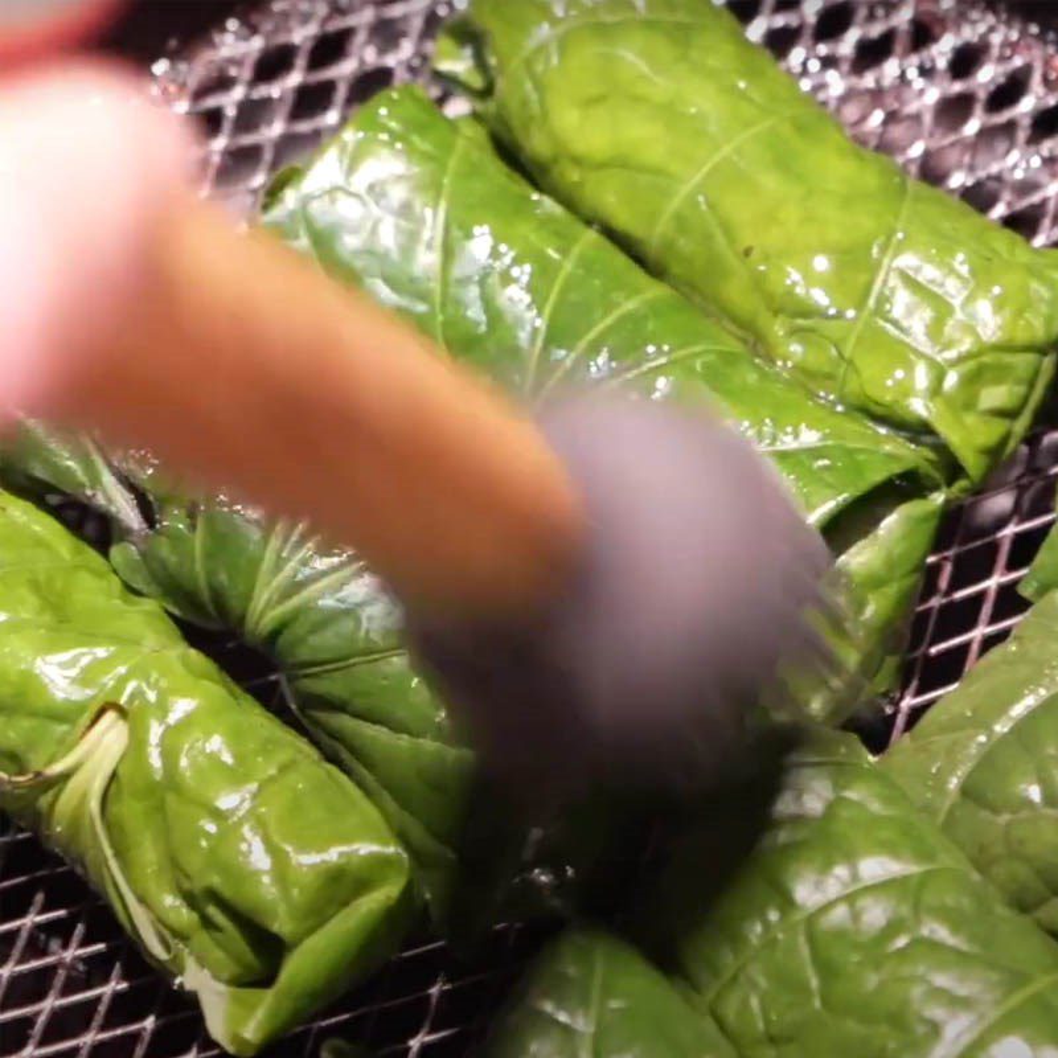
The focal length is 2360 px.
From the image, estimate how long the betel leaf roll at (594, 325) really is. (in centimeters) Leave out the unit.
Answer:
8.7
What's the actual width across the brush wooden handle? (in centimeters) Leave out the unit.
Answer:
1.9
